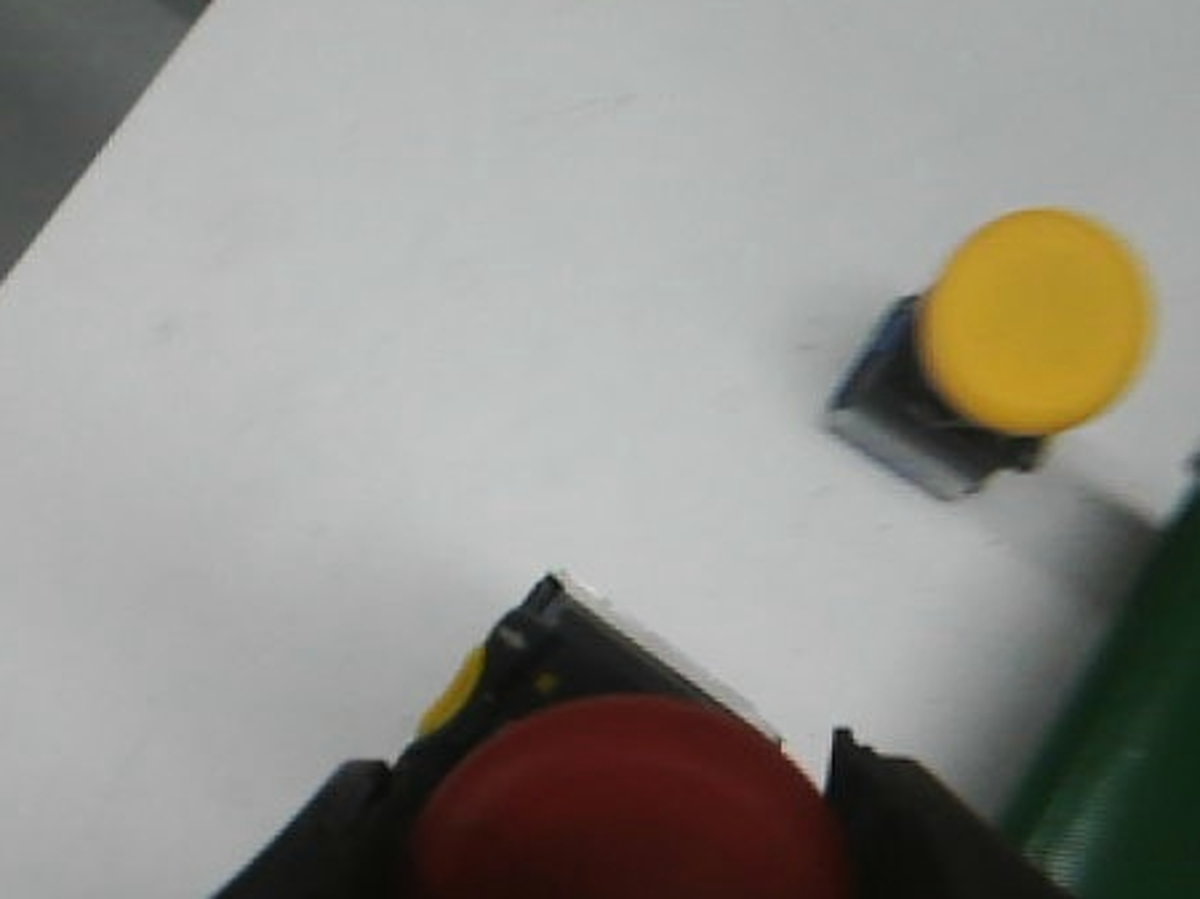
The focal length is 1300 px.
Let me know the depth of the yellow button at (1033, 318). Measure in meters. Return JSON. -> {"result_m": 0.222}
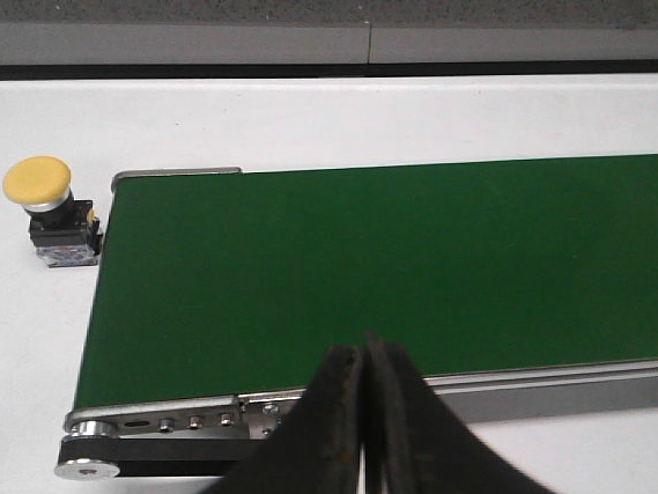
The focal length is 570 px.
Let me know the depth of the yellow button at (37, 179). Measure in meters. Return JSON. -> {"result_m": 0.344}
